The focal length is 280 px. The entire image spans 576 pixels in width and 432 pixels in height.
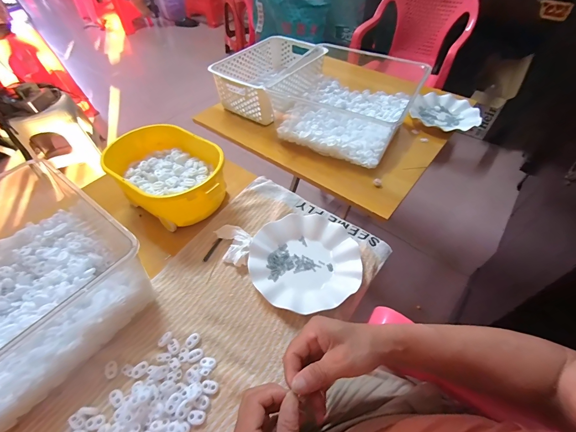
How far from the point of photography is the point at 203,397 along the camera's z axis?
0.359 metres

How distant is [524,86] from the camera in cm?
142.3

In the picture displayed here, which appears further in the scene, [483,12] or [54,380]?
[483,12]

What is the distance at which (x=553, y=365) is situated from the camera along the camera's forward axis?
32.0 centimetres

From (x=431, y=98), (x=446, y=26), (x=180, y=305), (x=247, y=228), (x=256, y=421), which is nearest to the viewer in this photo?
(x=256, y=421)

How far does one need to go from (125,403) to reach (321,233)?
37.0 cm

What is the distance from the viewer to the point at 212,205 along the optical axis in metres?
0.506

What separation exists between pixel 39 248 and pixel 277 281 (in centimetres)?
38.7

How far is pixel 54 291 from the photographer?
39.6 centimetres

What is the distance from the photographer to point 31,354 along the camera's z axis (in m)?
0.350

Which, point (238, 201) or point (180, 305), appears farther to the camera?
point (238, 201)

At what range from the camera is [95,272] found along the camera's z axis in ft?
1.408

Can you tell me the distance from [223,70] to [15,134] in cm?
109.1

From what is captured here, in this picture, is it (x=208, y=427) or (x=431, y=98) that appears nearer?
(x=208, y=427)

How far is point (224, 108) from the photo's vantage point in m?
0.825

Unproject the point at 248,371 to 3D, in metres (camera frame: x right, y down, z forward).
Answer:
(-0.053, 0.208, 0.378)

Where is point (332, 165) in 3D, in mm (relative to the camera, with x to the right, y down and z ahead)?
(104, -119, 661)

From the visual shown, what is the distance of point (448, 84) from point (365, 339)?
1.891 metres

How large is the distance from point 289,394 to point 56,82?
7.644ft

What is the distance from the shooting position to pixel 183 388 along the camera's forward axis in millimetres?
364

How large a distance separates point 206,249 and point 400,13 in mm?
1448

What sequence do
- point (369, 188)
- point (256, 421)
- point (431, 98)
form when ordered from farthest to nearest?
point (431, 98), point (369, 188), point (256, 421)

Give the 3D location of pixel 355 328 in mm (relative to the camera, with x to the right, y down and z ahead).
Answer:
(77, 129, 325)
